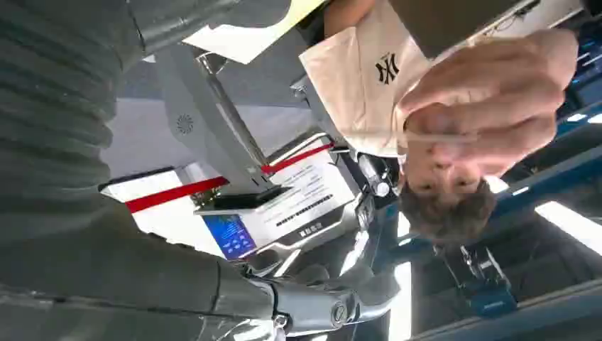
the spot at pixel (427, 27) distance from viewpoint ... 11.4 inches
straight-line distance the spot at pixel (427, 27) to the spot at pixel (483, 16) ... 1.8 inches
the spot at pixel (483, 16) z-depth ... 10.6 inches
